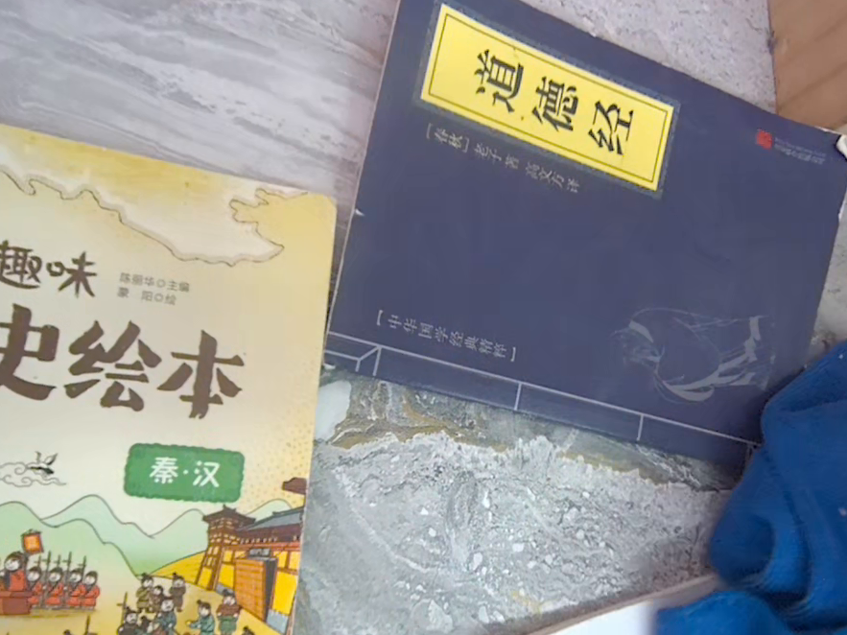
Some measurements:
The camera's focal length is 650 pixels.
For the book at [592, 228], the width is 130 mm.
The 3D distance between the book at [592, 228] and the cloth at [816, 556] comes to 129 mm.
